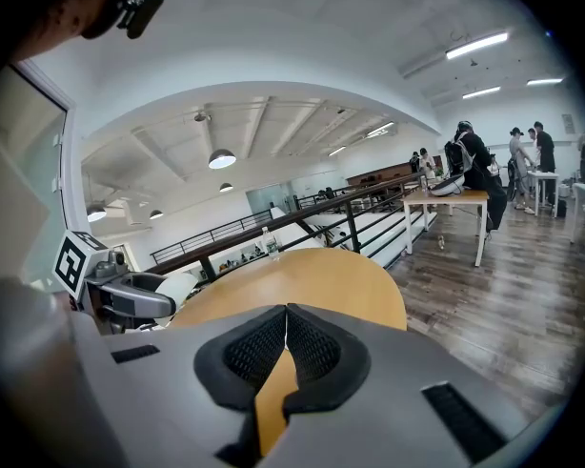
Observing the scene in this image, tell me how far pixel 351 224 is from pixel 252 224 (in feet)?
19.971

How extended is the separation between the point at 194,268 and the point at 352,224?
6407mm

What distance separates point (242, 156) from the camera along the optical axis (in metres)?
5.878

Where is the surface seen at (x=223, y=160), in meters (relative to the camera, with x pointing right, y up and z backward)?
(-1.255, 1.339, -2.299)

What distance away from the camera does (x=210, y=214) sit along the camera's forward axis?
599.9cm

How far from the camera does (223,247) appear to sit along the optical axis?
94.1 cm

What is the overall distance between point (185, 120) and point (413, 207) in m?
5.505

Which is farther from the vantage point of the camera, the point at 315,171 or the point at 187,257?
the point at 315,171

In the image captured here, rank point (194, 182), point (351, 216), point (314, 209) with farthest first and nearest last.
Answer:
point (194, 182) → point (351, 216) → point (314, 209)

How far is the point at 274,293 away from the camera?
1.968 ft

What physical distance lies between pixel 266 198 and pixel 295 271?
6.605m

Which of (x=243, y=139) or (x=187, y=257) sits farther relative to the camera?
(x=243, y=139)

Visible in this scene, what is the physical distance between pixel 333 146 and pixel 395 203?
15.590 ft

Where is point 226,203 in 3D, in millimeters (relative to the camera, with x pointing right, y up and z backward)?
(-3053, 1407, -6201)

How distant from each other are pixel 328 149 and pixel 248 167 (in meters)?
4.291

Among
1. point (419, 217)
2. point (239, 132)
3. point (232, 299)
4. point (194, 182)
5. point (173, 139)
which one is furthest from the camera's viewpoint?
point (194, 182)

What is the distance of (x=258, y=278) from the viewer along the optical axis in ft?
2.513

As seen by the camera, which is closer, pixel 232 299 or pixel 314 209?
pixel 232 299

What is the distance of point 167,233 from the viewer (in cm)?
532.8

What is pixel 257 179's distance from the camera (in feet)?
21.404

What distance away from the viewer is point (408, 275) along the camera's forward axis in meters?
1.341

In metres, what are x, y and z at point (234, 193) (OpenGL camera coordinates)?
(-2.672, 1.860, -6.268)

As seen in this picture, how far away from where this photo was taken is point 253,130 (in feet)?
13.230
